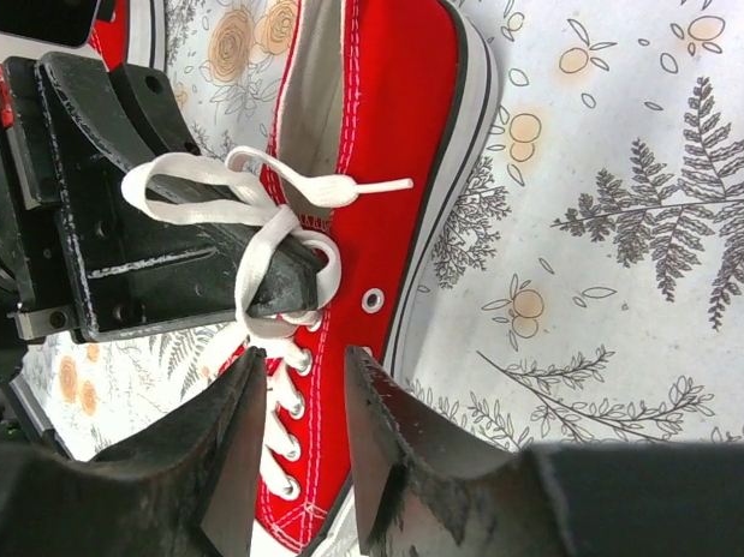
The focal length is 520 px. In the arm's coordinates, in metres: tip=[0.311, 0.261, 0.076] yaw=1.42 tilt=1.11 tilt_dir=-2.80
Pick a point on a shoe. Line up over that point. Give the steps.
Shoe: pixel (385, 105)
Spot straight below the gripper: (433, 344)
Gap right in the image ≈ 0.014 m (measured parallel to the ground, though from here the point appears left of the landing spot)
Gap up in the image ≈ 0.075 m
Image right, in the arm's axes = (cos(yaw), sin(yaw)) = (cos(1.42), sin(1.42)) = (0.150, 0.989)
Image up, in the arm's axes = (-sin(yaw), cos(yaw)) = (-0.989, 0.150)
Move = gap right × image right + gap up × image up = 0.014 × (0.150, 0.989) + 0.075 × (-0.989, 0.150) = (-0.072, 0.025) m
New position = tip + move = (0.311, 0.261) + (-0.072, 0.025) = (0.239, 0.286) m
Distance to move = √((-0.072)² + 0.025²) = 0.076 m
Lined up before moving (within 0.02 m)? 0.076 ≥ 0.02, so no
